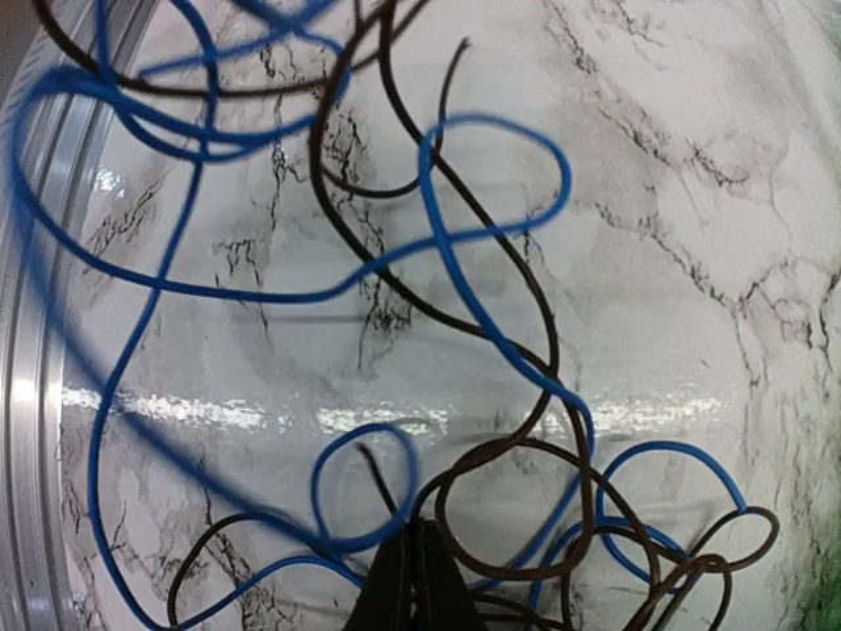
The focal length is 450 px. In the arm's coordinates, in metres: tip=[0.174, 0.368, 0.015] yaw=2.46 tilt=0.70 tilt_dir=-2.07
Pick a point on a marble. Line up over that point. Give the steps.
Marble: pixel (687, 268)
Going straight down, the gripper lands at: (417, 536)
Offset right in the image ~ 0.070 m
Offset up in the image ~ 0.061 m
Image right, in the arm's axes = (cos(yaw), sin(yaw)) = (cos(2.46), sin(2.46)) = (-0.777, 0.630)
Image up, in the arm's axes = (-sin(yaw), cos(yaw)) = (-0.630, -0.777)
Move = offset right * image right + offset up * image up = 0.070 * (-0.777, 0.630) + 0.061 * (-0.630, -0.777) = (-0.093, -0.003) m
New position = tip + move = (0.174, 0.368) + (-0.093, -0.003) = (0.081, 0.365) m
Length of the move = sqrt((-0.093)**2 + (-0.003)**2) = 0.093 m
Lined up to begin with (within 0.02 m)? 0.093 >= 0.02, so no
